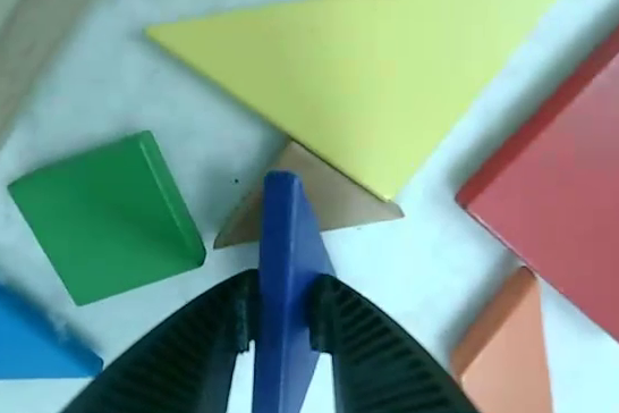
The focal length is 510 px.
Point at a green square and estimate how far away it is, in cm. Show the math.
Pixel: (109, 219)
Endpoints: (45, 252), (177, 190)
Size in the image = √((177 − 45)² + (252 − 190)²) = 146 px
True size ≈ 3.5 cm
Depth = focal length × true size / size in the image = 510 × 3.5 / 146 = 12.2 cm
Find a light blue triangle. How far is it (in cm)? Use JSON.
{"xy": [10, 342], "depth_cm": 13.1}
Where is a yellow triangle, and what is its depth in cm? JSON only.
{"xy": [366, 73], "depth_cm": 11.3}
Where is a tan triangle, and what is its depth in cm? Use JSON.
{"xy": [344, 203], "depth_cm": 12.3}
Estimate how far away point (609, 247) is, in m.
0.128
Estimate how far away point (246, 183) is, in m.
0.128
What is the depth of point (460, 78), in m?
0.114
